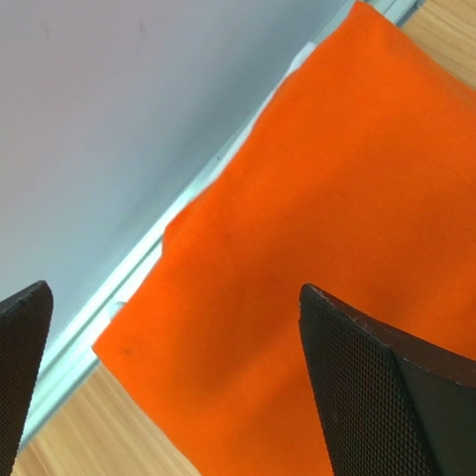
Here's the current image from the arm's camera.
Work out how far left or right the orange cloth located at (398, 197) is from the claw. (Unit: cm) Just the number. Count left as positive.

-9.8

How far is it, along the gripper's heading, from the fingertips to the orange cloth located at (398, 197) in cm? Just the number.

5.5

